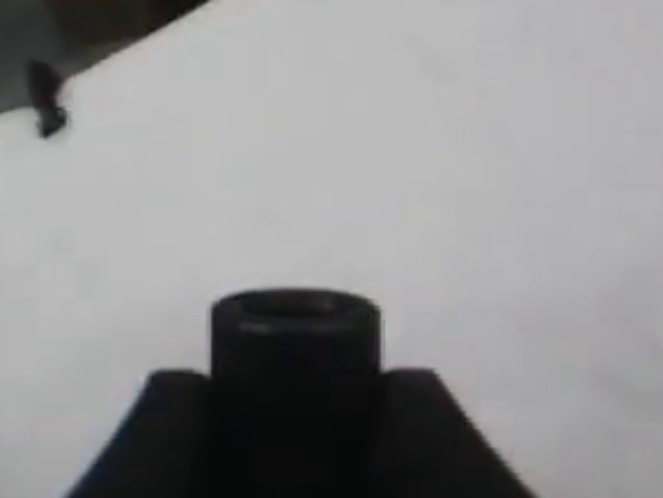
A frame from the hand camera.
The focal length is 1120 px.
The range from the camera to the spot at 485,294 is 500 mm.
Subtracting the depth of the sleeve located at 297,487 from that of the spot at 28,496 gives 433 mm.
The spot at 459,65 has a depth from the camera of 600 mm.
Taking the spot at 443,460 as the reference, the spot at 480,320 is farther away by 395 mm.
